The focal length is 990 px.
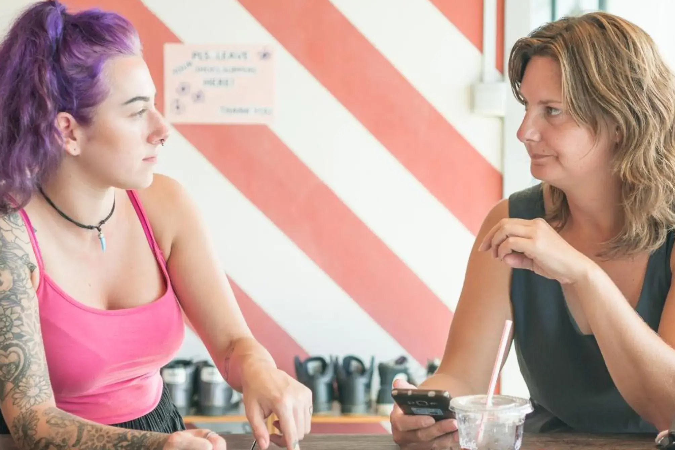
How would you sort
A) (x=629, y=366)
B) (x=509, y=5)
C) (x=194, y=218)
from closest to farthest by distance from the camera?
1. (x=629, y=366)
2. (x=194, y=218)
3. (x=509, y=5)

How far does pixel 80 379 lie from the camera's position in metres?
1.79

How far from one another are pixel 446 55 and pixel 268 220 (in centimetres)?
76

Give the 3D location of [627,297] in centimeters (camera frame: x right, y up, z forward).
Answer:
(54, -14, 182)

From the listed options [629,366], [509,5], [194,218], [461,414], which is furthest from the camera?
[509,5]

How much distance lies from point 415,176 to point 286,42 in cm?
57

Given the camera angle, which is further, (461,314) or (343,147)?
(343,147)

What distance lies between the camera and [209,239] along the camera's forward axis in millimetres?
1961

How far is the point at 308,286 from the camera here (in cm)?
310

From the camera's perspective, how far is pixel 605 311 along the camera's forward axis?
1597mm

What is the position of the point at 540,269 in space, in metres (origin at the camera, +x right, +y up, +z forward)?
(0.34, -0.07, 1.63)

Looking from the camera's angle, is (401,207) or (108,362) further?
(401,207)

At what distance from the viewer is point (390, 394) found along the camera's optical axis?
2.72 m

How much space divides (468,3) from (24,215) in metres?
1.72

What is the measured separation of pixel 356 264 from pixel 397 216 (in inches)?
7.9

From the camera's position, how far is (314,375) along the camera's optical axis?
117 inches

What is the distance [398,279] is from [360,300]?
14 centimetres

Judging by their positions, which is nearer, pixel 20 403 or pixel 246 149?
pixel 20 403

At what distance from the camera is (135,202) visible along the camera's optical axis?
1931 mm

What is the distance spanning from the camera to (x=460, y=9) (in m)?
3.01

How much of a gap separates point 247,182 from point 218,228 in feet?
0.56

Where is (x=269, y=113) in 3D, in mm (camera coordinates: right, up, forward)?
(-210, 345, 3055)

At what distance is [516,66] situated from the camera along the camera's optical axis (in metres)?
1.88
